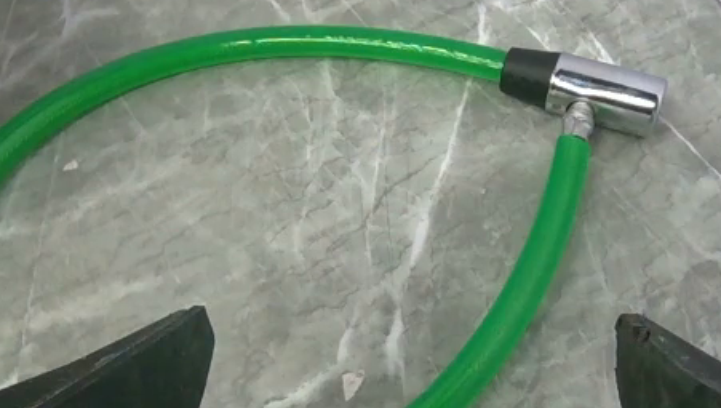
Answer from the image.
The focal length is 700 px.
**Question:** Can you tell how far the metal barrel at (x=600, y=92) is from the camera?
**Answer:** The camera is 24.2 cm from the metal barrel at (x=600, y=92).

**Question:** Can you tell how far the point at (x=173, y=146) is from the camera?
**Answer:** The camera is 26.7 cm from the point at (x=173, y=146).

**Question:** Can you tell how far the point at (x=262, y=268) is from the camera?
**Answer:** The camera is 23.7 cm from the point at (x=262, y=268).

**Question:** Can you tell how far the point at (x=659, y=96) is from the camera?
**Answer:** The camera is 23.6 cm from the point at (x=659, y=96).

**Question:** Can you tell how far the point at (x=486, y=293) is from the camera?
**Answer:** The camera is 22.4 cm from the point at (x=486, y=293).

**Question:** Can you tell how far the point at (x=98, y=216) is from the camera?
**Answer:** The camera is 25.4 cm from the point at (x=98, y=216).

